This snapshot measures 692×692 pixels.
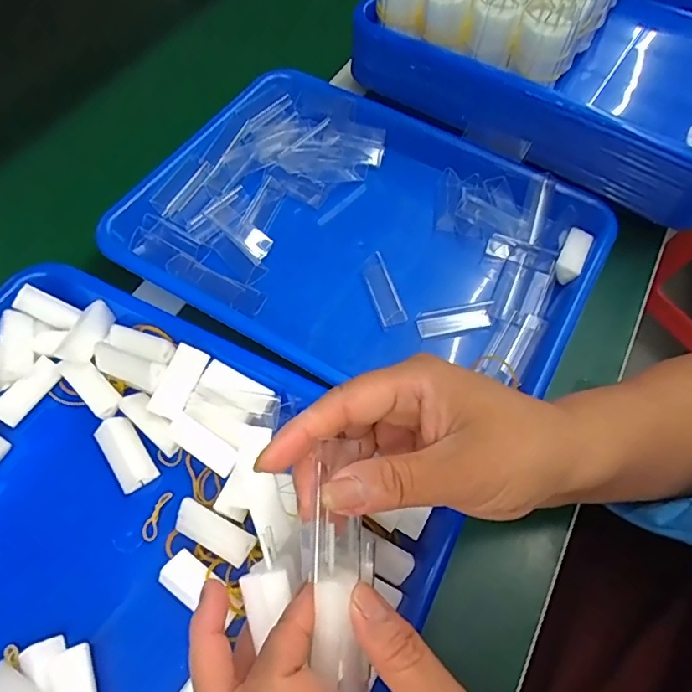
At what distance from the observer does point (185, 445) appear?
0.31 m

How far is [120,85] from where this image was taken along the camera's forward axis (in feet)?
3.00

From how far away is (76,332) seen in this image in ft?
1.08

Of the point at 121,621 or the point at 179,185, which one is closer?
the point at 121,621

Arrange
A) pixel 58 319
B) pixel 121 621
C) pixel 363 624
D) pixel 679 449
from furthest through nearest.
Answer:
pixel 58 319
pixel 121 621
pixel 679 449
pixel 363 624

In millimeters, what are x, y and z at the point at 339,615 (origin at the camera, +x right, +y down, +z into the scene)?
(-2, 101, 193)

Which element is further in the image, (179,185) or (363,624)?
(179,185)

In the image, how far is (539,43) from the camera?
38.0 cm

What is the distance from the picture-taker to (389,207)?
43.4cm

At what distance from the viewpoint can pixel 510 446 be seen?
199mm

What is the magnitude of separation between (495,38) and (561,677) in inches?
17.09

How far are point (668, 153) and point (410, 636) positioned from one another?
36.7 centimetres

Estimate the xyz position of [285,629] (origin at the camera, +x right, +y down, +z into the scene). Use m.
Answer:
(-0.021, 0.099, 0.180)

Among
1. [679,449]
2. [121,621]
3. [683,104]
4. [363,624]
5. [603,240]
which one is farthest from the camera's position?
[683,104]

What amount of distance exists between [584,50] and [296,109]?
262 mm

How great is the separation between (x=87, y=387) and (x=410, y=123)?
331 millimetres

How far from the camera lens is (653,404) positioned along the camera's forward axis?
26.5 cm

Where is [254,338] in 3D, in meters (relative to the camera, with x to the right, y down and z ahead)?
(-0.060, -0.005, 0.338)

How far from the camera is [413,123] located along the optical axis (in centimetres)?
44.2

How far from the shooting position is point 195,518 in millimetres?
290

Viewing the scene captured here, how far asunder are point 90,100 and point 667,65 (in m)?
0.87

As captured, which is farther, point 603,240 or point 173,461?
point 603,240

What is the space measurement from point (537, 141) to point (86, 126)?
82.8cm
